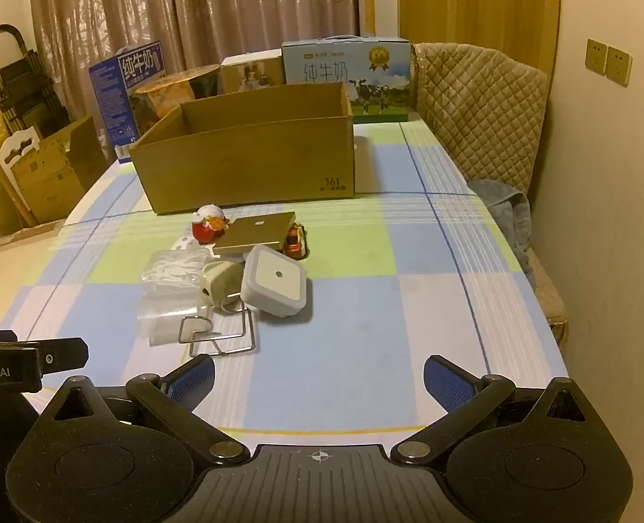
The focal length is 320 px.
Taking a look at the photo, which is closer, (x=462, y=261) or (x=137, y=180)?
(x=462, y=261)

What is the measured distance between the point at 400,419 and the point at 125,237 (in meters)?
0.472

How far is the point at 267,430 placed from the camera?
235 millimetres

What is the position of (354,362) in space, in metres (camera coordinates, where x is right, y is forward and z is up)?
(0.029, 0.276, -0.091)

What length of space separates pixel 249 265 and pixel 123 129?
23.61 inches

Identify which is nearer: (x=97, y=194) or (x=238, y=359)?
(x=238, y=359)

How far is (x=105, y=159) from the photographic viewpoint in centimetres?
120.0

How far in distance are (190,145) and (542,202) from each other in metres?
0.997

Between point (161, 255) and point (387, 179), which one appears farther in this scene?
point (387, 179)

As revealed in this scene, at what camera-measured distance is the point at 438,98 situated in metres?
0.703

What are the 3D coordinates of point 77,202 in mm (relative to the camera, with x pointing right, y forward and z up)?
(-1053, 1067, 272)

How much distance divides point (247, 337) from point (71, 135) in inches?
49.36

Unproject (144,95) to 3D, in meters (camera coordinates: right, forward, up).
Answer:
(-0.379, 0.544, 0.364)

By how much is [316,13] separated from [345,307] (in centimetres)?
151.3

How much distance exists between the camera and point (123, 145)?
638 mm

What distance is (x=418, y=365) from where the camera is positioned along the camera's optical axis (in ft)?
0.878

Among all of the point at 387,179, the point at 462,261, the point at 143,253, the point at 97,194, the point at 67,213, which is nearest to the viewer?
the point at 462,261

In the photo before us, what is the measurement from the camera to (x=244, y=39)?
4.267 ft

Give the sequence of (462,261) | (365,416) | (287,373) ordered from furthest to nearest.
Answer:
(462,261) → (287,373) → (365,416)

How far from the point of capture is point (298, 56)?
1.830ft

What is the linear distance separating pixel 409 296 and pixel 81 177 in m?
1.358

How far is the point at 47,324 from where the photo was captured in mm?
323

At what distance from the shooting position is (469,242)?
38.3cm
